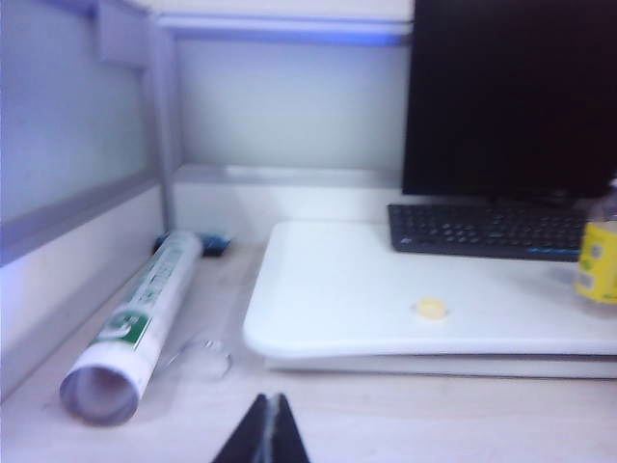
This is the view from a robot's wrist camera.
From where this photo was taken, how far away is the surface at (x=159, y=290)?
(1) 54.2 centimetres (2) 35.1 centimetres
(1) 54.2 centimetres
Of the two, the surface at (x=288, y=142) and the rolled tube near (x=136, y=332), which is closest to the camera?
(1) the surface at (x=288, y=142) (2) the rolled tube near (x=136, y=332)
(2) the rolled tube near (x=136, y=332)
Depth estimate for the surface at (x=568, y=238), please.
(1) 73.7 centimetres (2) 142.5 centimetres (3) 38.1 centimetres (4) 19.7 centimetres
(1) 73.7 centimetres
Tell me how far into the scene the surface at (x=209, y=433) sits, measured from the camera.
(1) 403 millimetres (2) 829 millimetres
(1) 403 millimetres
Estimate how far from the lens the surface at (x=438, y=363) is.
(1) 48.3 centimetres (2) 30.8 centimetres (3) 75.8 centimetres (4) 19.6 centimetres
(1) 48.3 centimetres
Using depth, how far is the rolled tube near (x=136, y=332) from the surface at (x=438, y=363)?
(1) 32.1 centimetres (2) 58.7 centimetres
(1) 32.1 centimetres
